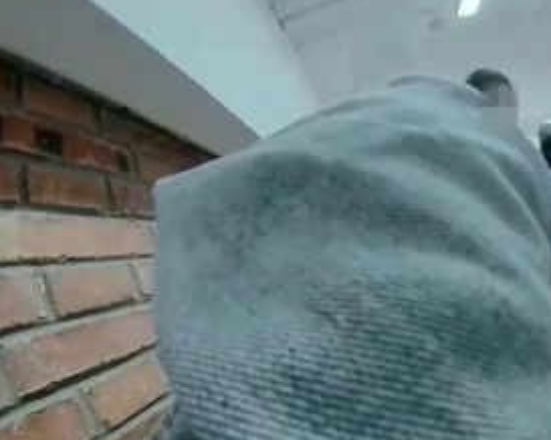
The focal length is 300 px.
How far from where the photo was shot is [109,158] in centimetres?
41.0

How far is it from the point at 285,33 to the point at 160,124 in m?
2.373

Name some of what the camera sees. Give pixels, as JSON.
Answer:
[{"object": "cloth", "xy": [372, 388]}]

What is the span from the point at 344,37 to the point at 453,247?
123.15 inches

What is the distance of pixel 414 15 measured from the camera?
239.0 centimetres

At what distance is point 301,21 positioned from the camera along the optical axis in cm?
228.6

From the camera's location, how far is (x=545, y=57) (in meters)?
2.528

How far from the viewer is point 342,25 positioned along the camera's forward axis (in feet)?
8.125

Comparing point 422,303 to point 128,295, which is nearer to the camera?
point 422,303

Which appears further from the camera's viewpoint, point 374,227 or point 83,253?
point 83,253

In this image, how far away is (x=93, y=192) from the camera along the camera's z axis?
1.192ft

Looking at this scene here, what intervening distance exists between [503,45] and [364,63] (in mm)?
1584

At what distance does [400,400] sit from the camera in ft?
0.138

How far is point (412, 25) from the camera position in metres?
2.520

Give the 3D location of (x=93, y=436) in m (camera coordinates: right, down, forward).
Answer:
(-0.178, 0.182, 0.223)

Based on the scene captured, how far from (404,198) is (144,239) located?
1.330 feet

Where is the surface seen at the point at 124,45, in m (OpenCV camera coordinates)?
(-0.163, -0.187, 0.311)

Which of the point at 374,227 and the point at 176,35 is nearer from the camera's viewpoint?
the point at 374,227
